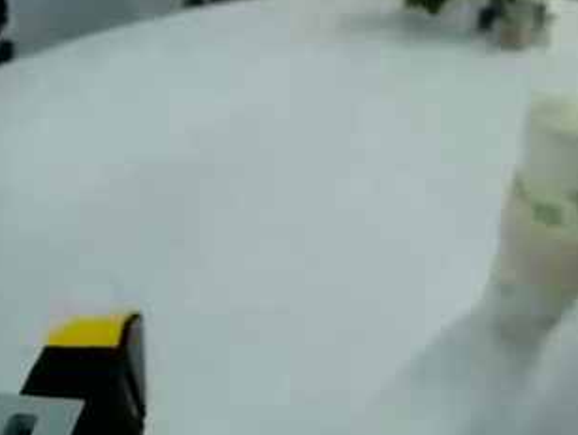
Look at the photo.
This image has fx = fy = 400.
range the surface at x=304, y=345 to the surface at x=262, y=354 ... 3 centimeters
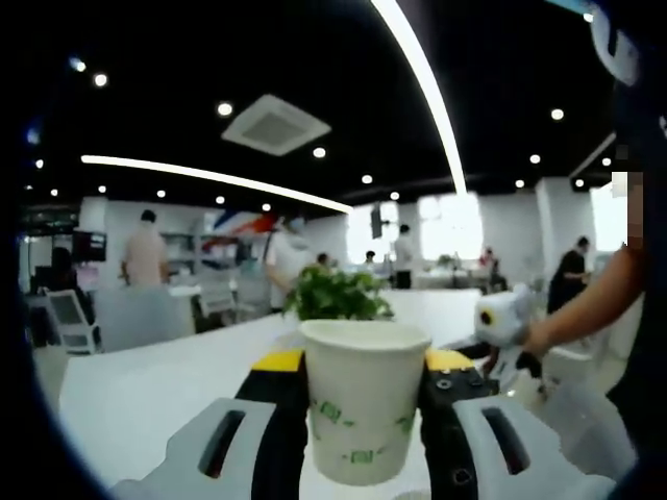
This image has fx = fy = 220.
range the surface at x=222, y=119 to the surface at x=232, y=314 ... 257 centimeters
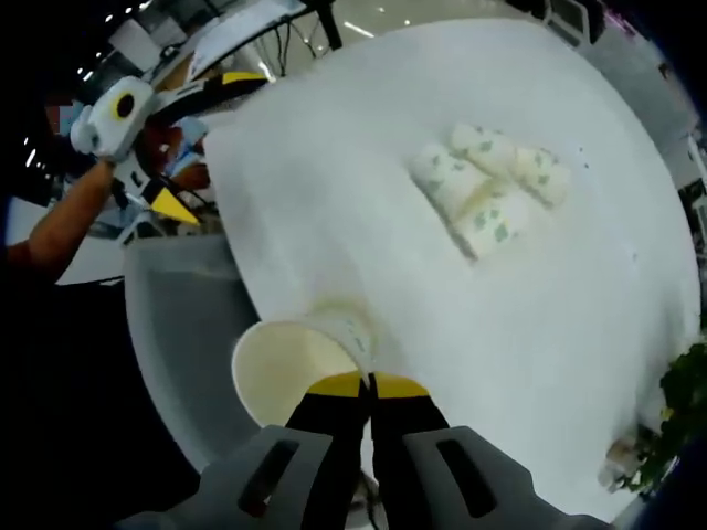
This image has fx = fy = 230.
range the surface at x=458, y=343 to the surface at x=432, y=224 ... 15 centimeters
